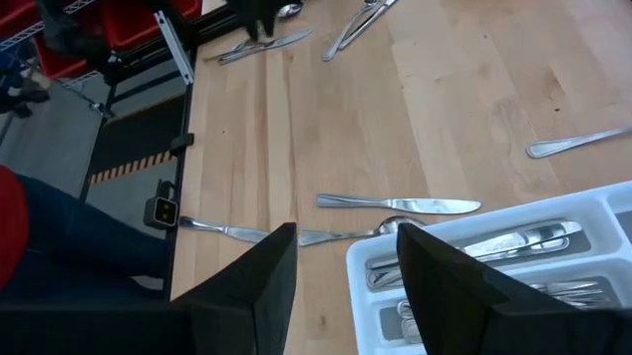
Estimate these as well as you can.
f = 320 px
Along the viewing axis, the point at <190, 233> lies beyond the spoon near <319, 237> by 9.5cm.
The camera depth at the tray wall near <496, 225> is 35.2cm.
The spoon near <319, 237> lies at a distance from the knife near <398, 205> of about 11.6cm.
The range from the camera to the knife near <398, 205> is 42.2cm.
